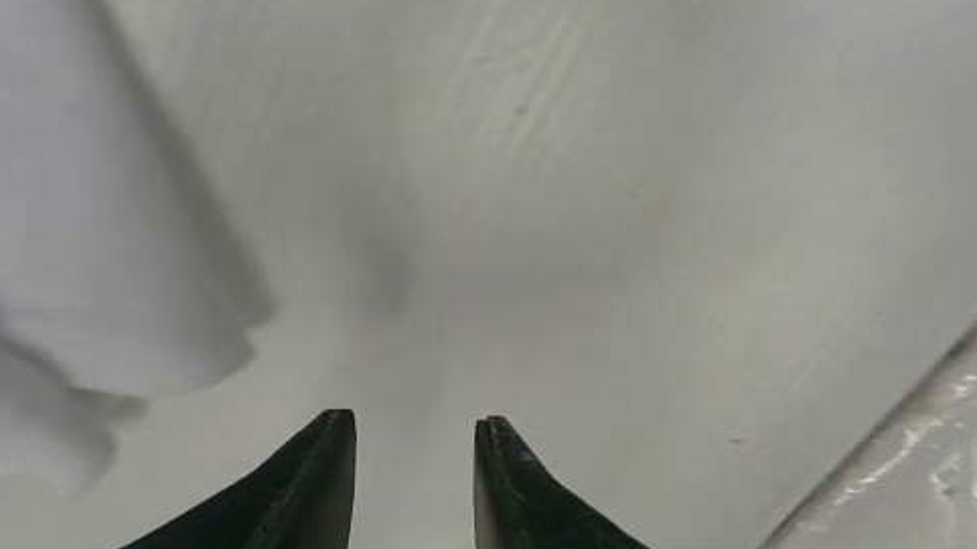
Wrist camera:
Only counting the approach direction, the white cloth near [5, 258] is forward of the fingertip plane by 2.2 cm.
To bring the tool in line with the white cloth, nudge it left.
